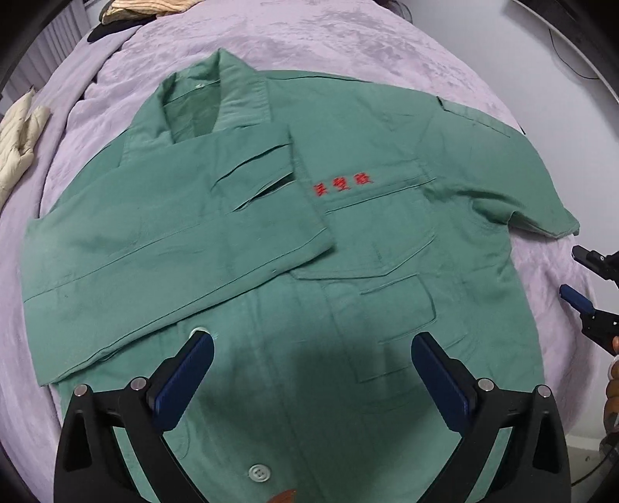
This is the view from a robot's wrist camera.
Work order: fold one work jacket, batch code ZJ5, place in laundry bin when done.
the depth at the green button-up shirt @ (348,240)?

18.9 cm

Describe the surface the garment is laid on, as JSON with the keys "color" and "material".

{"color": "light purple", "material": "soft, plush fabric"}

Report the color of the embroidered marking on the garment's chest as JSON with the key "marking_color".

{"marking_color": "red"}

From this vantage point, how far off is the spot at pixel (266,311)?

16.9 cm

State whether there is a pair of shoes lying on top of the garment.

No, there are no shoes on top of the garment.

For this image, determine the depth of the spot at pixel (428,228).

19.6 cm

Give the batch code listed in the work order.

Batch code ZJ5

Of the spot at pixel (312,93) and the spot at pixel (288,254), which lies nearer to the camera?

the spot at pixel (288,254)

